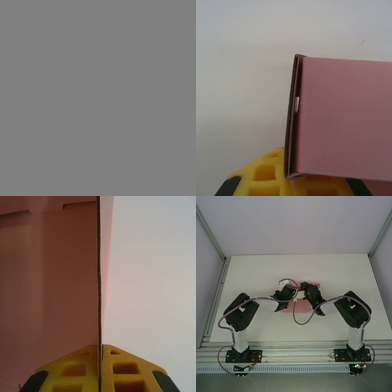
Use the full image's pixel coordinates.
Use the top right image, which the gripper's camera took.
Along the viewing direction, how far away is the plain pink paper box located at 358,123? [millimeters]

62 millimeters

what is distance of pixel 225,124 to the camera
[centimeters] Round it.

16 centimeters

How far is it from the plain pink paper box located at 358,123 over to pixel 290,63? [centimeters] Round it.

14 centimeters

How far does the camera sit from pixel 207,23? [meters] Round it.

0.23 meters

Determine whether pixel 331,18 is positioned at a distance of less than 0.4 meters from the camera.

yes

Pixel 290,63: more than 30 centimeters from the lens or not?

no

